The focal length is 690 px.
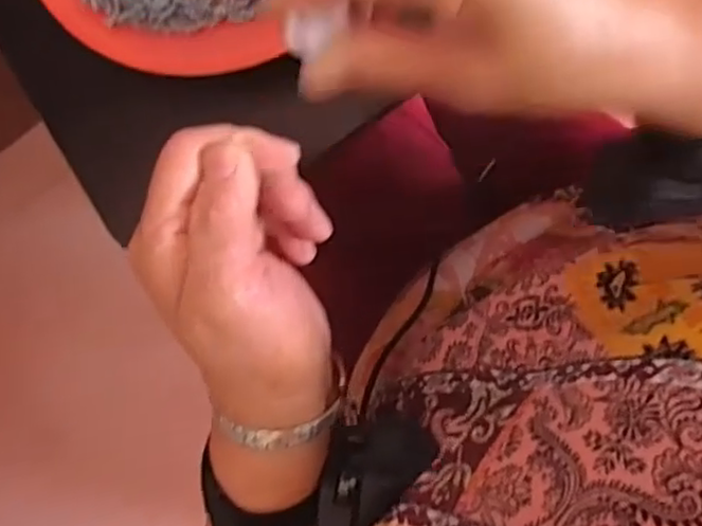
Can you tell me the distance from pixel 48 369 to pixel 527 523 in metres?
1.091

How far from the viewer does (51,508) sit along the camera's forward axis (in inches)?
47.64

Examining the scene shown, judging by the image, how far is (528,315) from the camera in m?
0.318

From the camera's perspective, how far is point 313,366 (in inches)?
10.70

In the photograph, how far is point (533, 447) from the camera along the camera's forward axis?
256 millimetres

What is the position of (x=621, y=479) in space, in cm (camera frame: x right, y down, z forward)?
(8.6, 6.7, 22.7)

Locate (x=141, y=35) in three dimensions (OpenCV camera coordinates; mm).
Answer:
(-100, -111, 327)

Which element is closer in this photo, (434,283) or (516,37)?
(516,37)

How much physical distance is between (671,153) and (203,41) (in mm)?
220

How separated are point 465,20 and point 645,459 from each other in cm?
14.9

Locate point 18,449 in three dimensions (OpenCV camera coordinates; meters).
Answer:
(-0.523, 0.283, 1.208)

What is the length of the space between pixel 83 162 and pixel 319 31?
19.1cm

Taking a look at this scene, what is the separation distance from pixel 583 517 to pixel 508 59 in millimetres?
144

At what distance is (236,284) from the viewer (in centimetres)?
24.2

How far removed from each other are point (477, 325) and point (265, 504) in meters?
0.122

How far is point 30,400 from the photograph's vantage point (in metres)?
1.197

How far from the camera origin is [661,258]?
0.305m

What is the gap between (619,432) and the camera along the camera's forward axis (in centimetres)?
23.7

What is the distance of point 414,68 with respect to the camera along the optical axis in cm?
22.0
